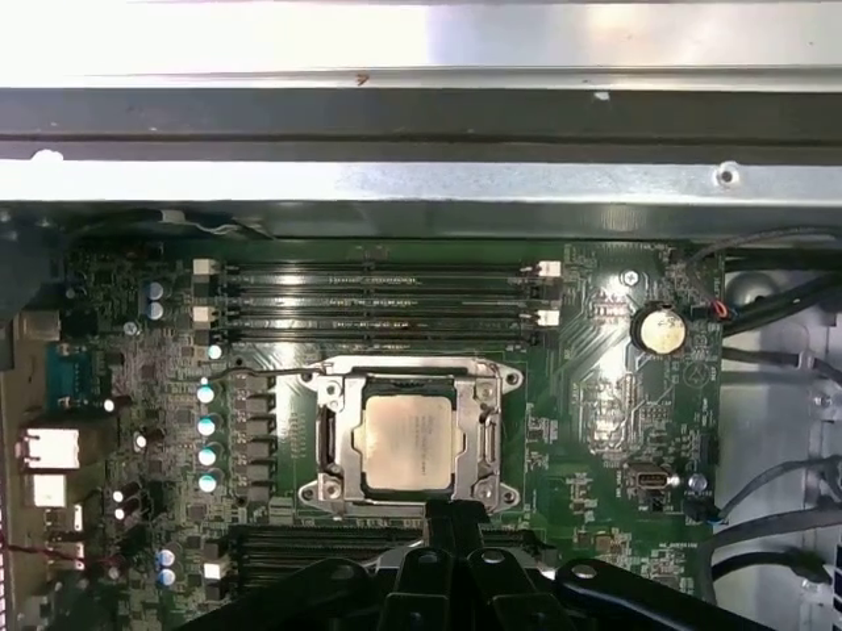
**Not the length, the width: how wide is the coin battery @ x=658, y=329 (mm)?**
24 mm.

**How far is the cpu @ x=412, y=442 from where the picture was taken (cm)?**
24 cm.

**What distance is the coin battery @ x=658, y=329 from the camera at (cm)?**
23 cm.

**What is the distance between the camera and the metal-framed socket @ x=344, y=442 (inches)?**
9 in.

